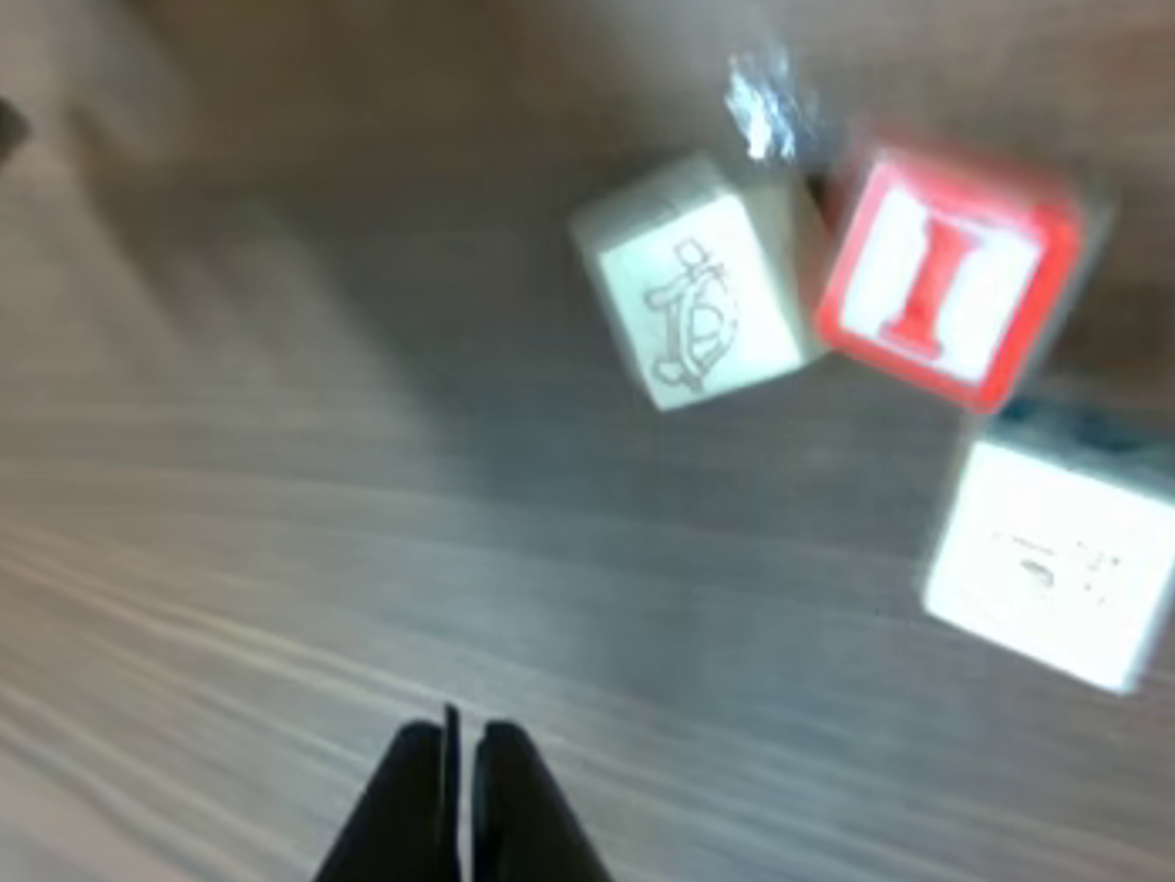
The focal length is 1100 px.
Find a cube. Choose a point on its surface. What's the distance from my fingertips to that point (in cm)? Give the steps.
Where the fingertips would meet: pixel (462, 771), depth ≈ 9.5 cm
Cube: pixel (701, 240), depth ≈ 17.6 cm
Ahead = object depth − fingertip depth = 17.6 − 9.5 = 8.1 cm
Right of the fingertips ≈ 3.8 cm
Down from the fingertips ≈ -5.6 cm
Distance = √(ahead² + right² + down²) = √(8.1² + 3.8² + (-5.6)²) = 10.6 cm
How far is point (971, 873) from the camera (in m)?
0.205
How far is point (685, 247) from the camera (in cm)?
17.8
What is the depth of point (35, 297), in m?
0.358
